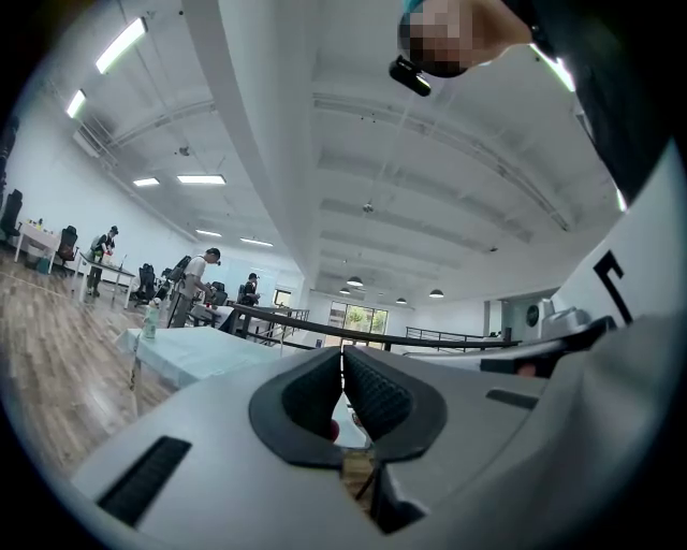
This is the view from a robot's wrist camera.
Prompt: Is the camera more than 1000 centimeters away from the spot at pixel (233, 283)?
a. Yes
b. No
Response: b. No

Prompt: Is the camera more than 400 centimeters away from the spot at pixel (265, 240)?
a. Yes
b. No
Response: a. Yes

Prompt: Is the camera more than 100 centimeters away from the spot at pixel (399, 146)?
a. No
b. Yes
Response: b. Yes

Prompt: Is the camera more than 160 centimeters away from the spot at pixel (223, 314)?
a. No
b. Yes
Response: b. Yes

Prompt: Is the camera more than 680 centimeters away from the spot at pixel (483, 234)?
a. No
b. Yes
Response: a. No

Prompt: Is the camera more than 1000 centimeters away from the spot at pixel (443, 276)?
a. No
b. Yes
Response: a. No

